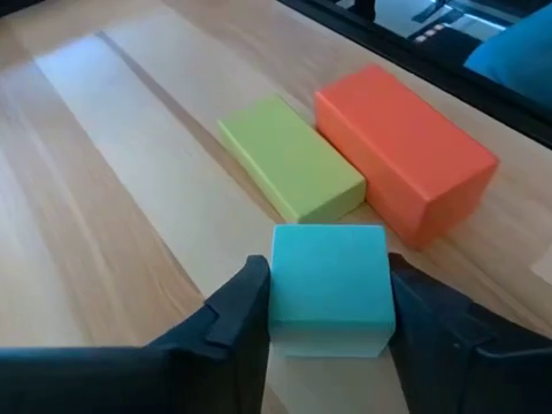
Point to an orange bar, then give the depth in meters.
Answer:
(405, 150), 0.120 meters

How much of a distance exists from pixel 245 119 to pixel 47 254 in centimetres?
9.5

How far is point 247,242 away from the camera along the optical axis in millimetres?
141

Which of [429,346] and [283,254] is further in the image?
[283,254]

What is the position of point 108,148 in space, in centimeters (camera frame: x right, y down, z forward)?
(-7.9, -2.8, 17.9)

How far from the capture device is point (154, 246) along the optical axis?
14.4 centimetres

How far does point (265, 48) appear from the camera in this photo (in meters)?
0.22

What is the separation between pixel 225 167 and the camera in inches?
6.49

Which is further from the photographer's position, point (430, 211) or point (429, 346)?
point (430, 211)

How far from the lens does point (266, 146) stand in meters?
0.15

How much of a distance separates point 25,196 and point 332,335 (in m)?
0.15

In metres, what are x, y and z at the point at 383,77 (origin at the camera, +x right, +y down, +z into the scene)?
(0.041, -0.049, 0.141)

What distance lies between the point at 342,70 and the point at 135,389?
0.632ft

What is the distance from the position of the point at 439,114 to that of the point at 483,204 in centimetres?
4.2

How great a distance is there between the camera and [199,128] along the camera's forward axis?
18.2 cm

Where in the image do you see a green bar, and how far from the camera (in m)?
[292,173], 0.136 m

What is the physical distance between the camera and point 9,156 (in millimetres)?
181

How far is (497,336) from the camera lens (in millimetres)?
59

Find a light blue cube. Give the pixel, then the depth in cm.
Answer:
[330, 285], 9.2 cm

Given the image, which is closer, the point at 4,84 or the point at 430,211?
the point at 430,211
